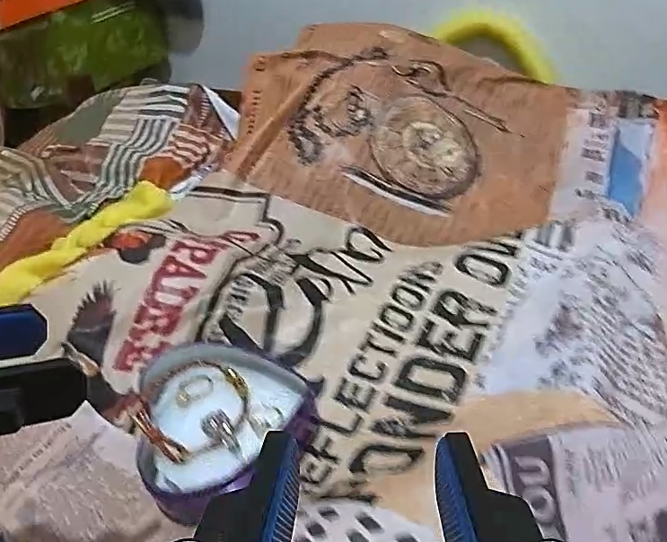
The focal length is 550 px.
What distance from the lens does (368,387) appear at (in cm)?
31.8

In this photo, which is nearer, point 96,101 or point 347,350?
point 347,350

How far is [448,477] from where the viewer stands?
0.102 meters

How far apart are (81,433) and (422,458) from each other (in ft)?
0.665

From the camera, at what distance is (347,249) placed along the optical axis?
0.524 m

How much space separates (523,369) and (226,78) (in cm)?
165.6

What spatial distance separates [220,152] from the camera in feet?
3.323

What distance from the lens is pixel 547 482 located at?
230mm

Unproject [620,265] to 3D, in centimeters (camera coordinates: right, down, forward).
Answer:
(22.1, -0.8, 38.8)

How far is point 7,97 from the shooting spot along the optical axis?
60.86 inches

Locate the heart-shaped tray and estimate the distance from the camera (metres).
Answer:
(234, 431), 0.277 metres

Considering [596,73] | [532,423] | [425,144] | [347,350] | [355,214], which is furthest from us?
[596,73]

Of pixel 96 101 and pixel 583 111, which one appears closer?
pixel 583 111

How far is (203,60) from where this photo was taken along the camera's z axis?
5.674ft

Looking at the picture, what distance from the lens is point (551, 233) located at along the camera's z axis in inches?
16.69

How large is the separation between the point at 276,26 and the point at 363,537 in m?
1.587

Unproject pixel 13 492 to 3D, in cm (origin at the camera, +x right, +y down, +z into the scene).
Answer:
(-18.5, 12.2, 26.1)

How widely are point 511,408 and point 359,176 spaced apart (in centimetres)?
34.7
